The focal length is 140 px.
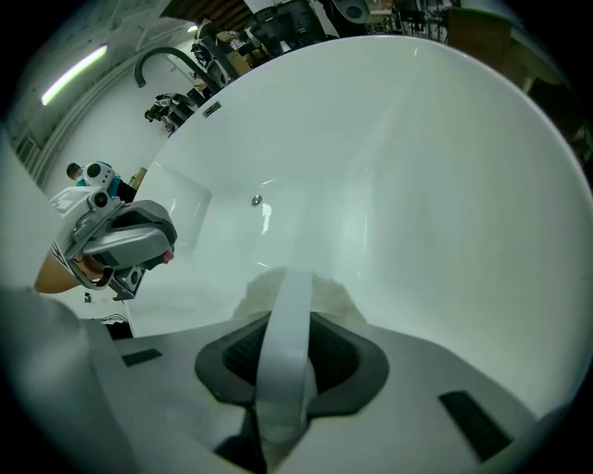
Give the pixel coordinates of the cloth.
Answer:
[333,298]

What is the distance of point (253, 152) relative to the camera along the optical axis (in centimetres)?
54.3

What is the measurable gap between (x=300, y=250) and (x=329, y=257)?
11.5 cm

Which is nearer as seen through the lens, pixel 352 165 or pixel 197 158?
pixel 352 165

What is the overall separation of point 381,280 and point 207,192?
1.14m

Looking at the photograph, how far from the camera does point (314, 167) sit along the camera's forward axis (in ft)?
1.79

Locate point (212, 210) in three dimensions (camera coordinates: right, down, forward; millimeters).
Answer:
(-559, -221, 843)

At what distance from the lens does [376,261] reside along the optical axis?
397mm

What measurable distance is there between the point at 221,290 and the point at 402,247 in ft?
2.48

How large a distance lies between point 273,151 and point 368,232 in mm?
491

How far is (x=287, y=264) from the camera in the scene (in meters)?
0.54

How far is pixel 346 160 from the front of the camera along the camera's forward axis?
1.551 feet

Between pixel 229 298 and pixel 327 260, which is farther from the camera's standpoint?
pixel 229 298

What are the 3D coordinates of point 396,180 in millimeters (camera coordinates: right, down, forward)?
(271, -174, 318)

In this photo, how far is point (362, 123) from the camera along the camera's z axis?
1.093ft

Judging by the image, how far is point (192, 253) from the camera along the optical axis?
808mm

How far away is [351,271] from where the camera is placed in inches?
17.39
